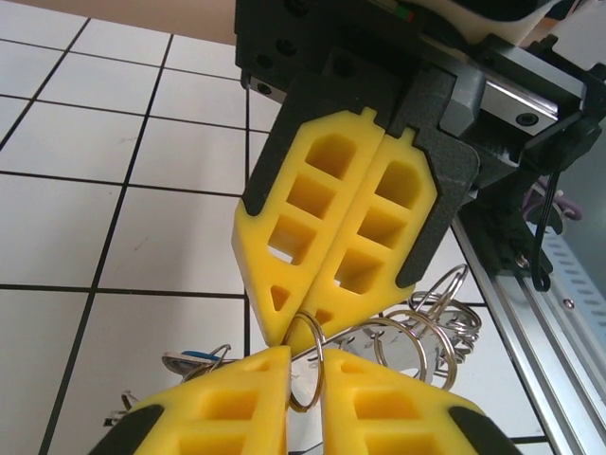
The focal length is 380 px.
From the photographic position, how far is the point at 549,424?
25.4 centimetres

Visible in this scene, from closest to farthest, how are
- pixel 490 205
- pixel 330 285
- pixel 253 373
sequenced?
pixel 253 373 → pixel 330 285 → pixel 490 205

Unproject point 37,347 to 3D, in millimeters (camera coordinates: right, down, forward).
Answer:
(-151, 67, 212)

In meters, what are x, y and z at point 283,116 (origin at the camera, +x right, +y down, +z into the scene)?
(-0.004, -0.028, 0.093)

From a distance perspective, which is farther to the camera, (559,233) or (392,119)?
(559,233)

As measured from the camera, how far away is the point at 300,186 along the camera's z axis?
98 millimetres

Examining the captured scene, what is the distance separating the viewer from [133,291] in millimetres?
248

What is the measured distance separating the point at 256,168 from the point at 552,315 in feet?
1.10

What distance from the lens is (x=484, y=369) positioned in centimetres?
27.1

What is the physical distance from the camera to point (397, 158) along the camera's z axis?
0.316ft

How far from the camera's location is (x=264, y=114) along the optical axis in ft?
1.38

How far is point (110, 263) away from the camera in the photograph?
0.842 feet

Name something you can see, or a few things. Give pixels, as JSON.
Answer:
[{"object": "keys", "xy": [187, 362]}]

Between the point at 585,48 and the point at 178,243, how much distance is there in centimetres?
32.9

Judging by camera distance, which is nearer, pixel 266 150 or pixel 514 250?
pixel 266 150

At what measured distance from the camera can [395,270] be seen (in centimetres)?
9.9

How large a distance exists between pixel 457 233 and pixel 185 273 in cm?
25.5

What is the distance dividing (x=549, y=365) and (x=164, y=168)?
35.3cm
